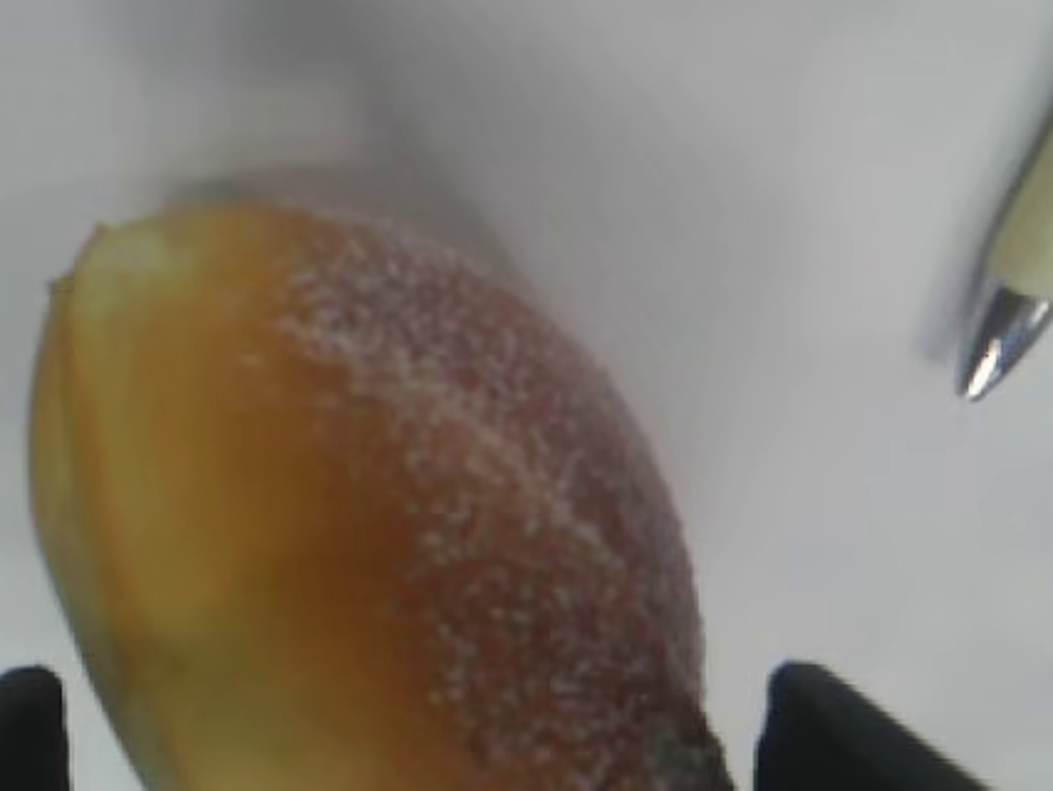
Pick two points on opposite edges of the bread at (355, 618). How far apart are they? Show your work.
Real span ≈ 5.8 cm
Edges: (110, 712), (668, 499)
Span in the image = √((668 - 110)² + (712 - 499)²) = 597 px
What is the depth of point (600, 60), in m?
0.136
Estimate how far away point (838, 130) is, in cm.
14.4
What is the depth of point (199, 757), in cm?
10.9
